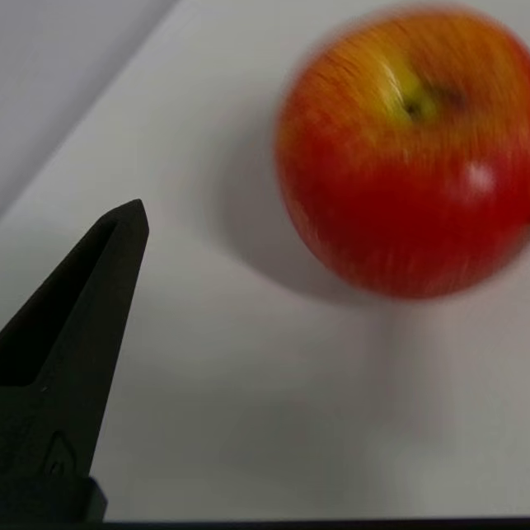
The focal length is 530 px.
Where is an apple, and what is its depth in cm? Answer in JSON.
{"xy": [423, 151], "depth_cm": 13.4}
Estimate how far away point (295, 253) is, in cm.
20.5
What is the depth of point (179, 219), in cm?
21.8
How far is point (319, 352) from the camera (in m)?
0.188
